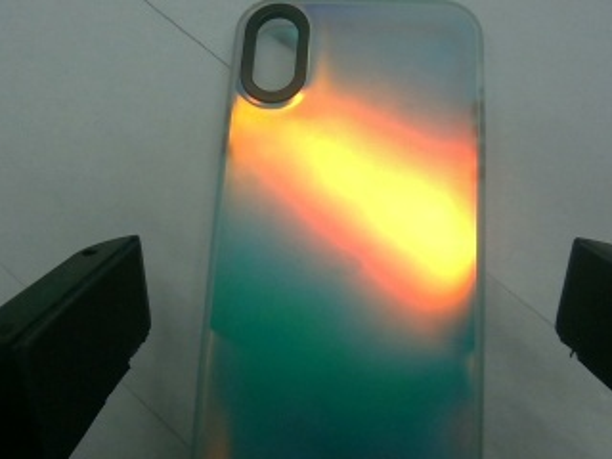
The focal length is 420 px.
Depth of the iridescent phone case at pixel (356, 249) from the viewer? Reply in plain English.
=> Looking through the camera, the iridescent phone case at pixel (356, 249) is about 11.8 centimetres away.
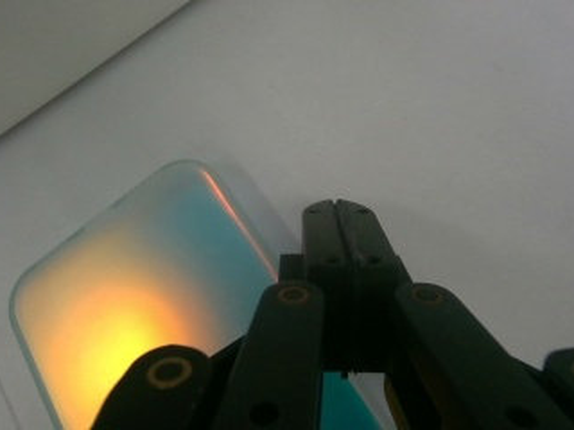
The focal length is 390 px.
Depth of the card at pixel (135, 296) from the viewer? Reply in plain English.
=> Looking through the camera, the card at pixel (135, 296) is about 11.7 centimetres away.
